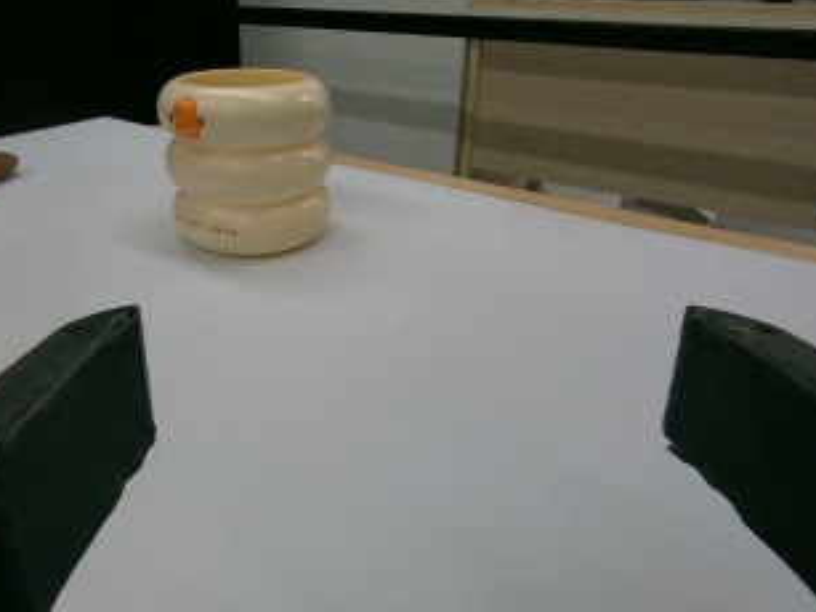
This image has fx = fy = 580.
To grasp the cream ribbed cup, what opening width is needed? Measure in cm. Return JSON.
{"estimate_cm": 9.6}

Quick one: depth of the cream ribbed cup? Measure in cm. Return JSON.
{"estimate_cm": 32.6}

